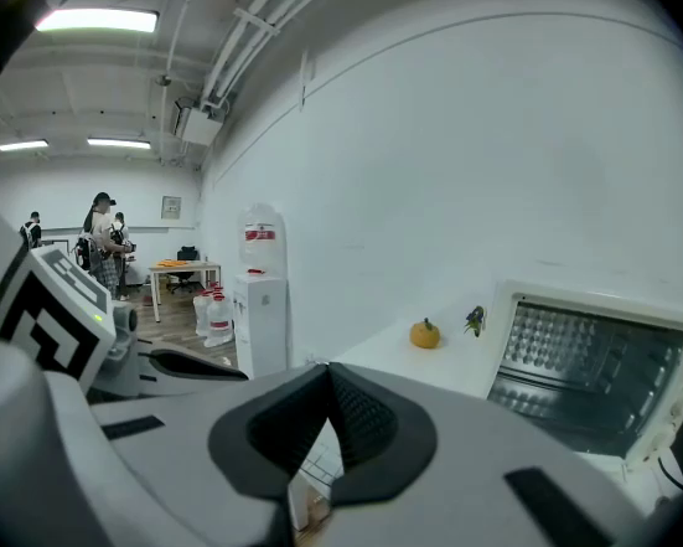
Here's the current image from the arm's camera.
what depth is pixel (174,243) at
3555 mm

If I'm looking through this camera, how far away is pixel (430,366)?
458 mm

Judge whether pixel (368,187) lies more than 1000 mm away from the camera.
no

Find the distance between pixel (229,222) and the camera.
2026 mm

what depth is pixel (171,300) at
2921 mm

